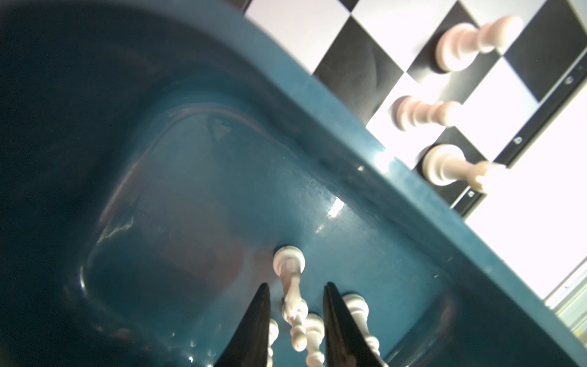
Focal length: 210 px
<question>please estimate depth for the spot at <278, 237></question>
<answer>0.116 m.</answer>
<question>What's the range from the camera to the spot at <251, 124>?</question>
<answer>0.096 m.</answer>
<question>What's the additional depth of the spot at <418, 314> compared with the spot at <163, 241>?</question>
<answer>0.036 m.</answer>
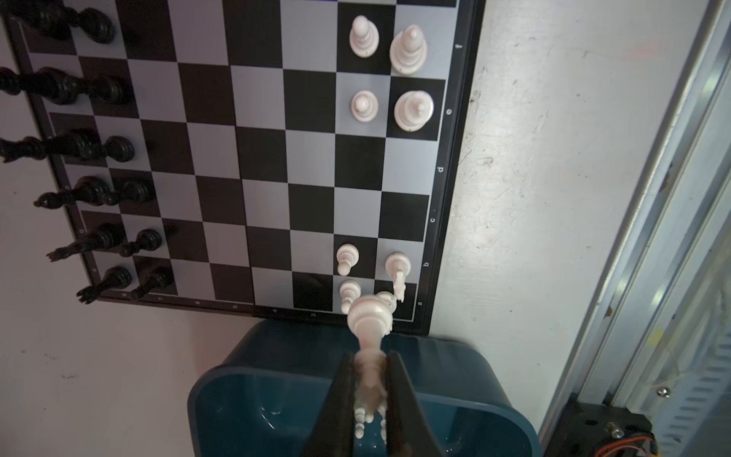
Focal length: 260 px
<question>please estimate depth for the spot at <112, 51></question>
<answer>0.154 m.</answer>
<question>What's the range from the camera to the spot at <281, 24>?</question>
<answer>0.143 m.</answer>
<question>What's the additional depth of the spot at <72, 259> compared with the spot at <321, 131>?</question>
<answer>0.066 m.</answer>
